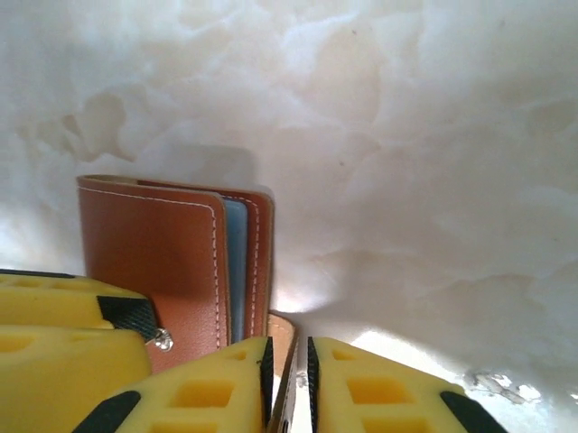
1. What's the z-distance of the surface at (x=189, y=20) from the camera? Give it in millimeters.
I'd say 115 millimeters.
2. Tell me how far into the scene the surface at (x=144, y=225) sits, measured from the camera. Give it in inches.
4.4 inches.
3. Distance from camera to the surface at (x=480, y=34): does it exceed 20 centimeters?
No
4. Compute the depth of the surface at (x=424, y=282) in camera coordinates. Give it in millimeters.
Approximately 96 millimeters.
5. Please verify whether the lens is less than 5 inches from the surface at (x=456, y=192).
Yes
